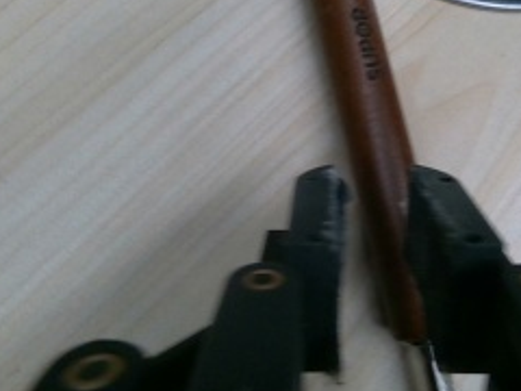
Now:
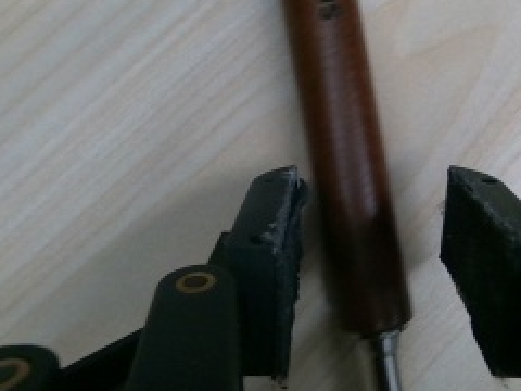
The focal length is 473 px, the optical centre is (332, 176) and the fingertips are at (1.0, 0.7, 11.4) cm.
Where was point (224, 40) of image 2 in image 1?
[273, 101]
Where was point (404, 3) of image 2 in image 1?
[420, 66]
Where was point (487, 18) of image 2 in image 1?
[487, 76]
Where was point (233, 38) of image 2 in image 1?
[280, 99]
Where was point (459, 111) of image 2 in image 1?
[471, 153]
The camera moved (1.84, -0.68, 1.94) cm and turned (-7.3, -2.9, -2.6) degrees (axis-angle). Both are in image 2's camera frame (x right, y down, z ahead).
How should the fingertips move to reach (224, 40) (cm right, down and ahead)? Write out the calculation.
Same point in image 1: (273, 101)
Lens distortion: small
Corrected for the turn = (273, 101) rotated by (7.3, 2.9, 2.6) degrees = (301, 36)
Parallax in x = 301 - 224 = 77 px
Pixels from centre = 301 - 332 = -31 px
Depth = (focal length * move right - pixels from centre * move ahead) / parallax = (473 * 1.84 - (-31) * 1.94) / 77 = (870.32 - (-60.14)) / 77 = 930.46 / 77 = 12.1 cm
Right of the camera = (x - centre x) * depth / focal length = (224 - 332) * 12.1 / 473 = -2.8 cm
Down from the camera = (y - centre y) * depth / focal length = (40 - 176) * 12.1 / 473 = -3.5 cm
Offset = (right, down, depth) - fingertips = (-2.8, -3.5, 12.1) - (1.0, 0.7, 11.4) = (-3.8, -4.2, 0.7) cm
Between the fingers? no
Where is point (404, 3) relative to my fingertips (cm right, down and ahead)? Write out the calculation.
Same point in image 1: (420, 66)
Lens distortion: small
Corrected for the turn = (420, 66) rotated by (7.3, 2.9, 2.6) degrees = (456, 3)
Parallax in x = 456 - 404 = 52 px
Pixels from centre = 456 - 332 = 124 px
Depth = (focal length * move right - pixels from centre * move ahead) / parallax = (473 * 1.84 - 124 * 1.94) / 52 = (870.32 - 240.56) / 52 = 629.76 / 52 = 12.1 cm
Right of the camera = (x - centre x) * depth / focal length = (404 - 332) * 12.1 / 473 = 1.8 cm
Down from the camera = (y - centre y) * depth / focal length = (3 - 176) * 12.1 / 473 = -4.4 cm
Offset = (right, down, depth) - fingertips = (1.8, -4.4, 12.1) - (1.0, 0.7, 11.4) = (0.8, -5.1, 0.7) cm
Between the fingers? no
